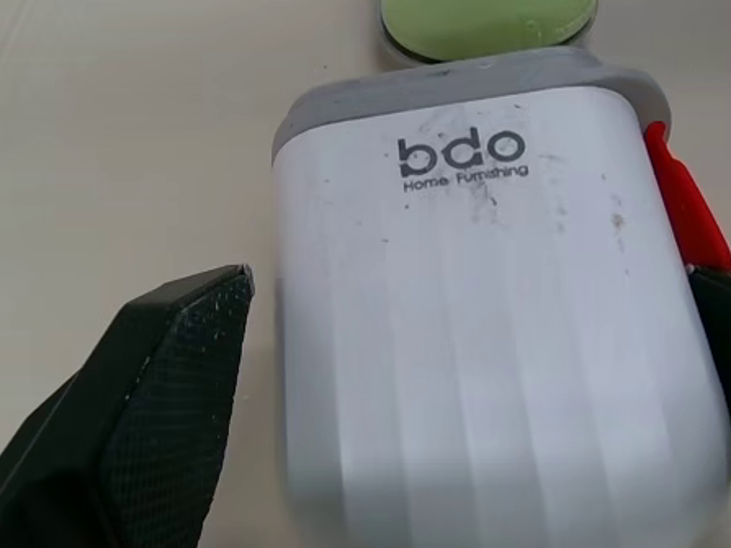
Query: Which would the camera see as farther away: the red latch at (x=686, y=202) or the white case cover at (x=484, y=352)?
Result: the red latch
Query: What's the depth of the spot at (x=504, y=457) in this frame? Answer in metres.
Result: 0.072 m
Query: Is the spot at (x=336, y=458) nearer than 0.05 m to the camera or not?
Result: nope
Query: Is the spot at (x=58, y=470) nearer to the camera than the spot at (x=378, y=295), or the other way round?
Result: the spot at (x=58, y=470)
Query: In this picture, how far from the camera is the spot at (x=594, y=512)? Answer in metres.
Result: 0.070 m
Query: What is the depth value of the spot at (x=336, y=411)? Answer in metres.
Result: 0.079 m
